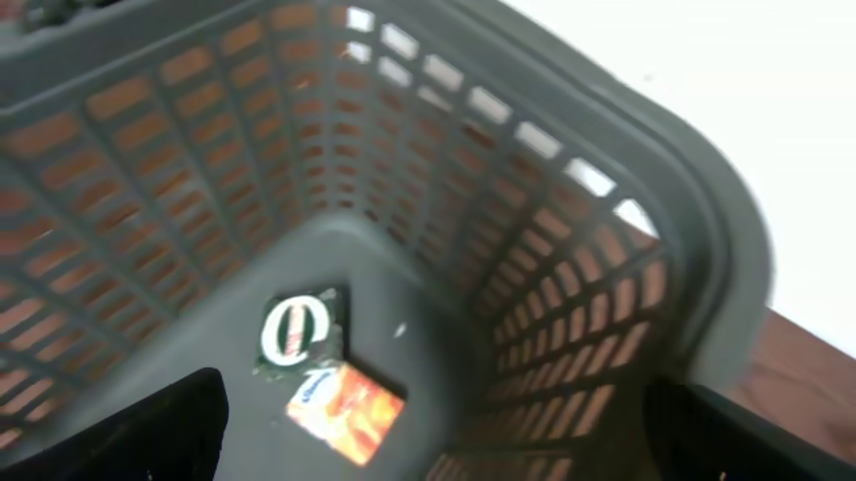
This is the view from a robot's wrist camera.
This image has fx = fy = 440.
Prompt: Compute the distance along the gripper's forward axis from the finger tips to the orange box near (343, 408). Measure in cm. Roughly is fine.
Response: 16 centimetres.

Prompt: Looking at the image, does the orange box near (343, 408) sit to the right of the end effector? True or false?
Response: False.

Prompt: Using the camera on my hand, how far up or down is the orange box near (343, 408) from where I point? Measure in cm. Roughly is fine.
Response: 18 centimetres down.

